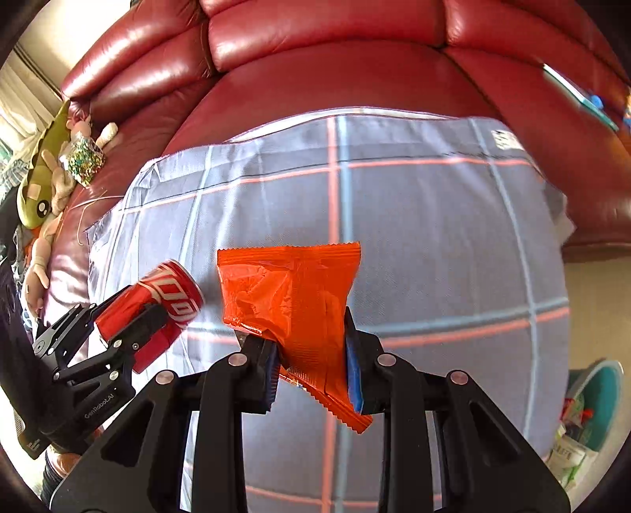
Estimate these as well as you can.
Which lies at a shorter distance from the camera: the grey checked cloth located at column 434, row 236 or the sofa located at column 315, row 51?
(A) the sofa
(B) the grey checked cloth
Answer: (B)
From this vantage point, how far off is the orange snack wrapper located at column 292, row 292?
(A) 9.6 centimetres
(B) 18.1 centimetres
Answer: (A)
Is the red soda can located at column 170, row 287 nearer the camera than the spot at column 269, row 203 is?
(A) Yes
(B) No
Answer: (A)
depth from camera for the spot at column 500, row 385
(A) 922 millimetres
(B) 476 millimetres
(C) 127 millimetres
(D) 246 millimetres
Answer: (C)
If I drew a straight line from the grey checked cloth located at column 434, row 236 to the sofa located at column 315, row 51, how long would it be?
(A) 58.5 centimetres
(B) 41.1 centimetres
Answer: (A)
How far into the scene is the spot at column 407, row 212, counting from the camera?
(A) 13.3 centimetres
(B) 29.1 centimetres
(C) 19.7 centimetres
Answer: (C)
